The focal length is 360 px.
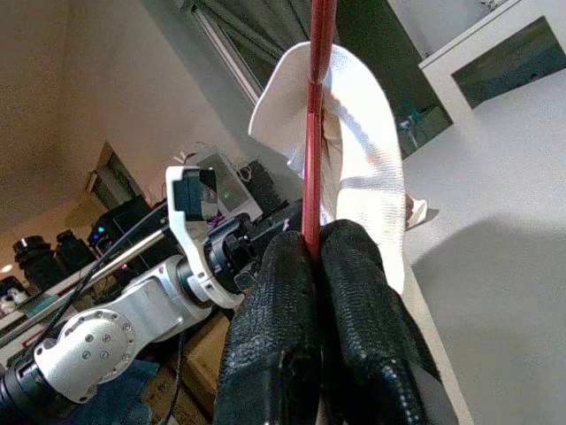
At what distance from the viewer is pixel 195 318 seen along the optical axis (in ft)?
1.003

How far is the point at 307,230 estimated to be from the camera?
8.5 centimetres

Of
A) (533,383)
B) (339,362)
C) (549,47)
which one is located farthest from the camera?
(549,47)

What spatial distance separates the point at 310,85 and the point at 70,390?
0.311m

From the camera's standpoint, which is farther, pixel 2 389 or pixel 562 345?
pixel 2 389

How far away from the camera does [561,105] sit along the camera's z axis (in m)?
0.554

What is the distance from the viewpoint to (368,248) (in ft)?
0.274

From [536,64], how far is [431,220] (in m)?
0.804

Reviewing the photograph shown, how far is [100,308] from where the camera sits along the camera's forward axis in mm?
293

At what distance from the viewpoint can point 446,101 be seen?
1080 millimetres

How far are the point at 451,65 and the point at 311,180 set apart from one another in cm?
113.7

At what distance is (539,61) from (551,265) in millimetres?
958

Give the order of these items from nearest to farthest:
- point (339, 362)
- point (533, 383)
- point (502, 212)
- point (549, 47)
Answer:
point (339, 362) < point (533, 383) < point (502, 212) < point (549, 47)

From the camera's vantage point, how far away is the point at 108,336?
284 millimetres

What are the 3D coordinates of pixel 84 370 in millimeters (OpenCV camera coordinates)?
(-157, 129, 280)

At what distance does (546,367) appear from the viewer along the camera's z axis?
0.586 ft

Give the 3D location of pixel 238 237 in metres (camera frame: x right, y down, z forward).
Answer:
(-0.035, 0.023, 0.278)

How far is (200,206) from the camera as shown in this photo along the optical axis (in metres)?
0.277

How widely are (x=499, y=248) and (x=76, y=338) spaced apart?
356 mm

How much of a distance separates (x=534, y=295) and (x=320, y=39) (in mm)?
230

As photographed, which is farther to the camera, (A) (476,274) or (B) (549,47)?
(B) (549,47)

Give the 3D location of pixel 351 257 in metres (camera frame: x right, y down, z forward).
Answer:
(0.015, 0.010, 0.075)

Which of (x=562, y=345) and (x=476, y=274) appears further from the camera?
(x=476, y=274)
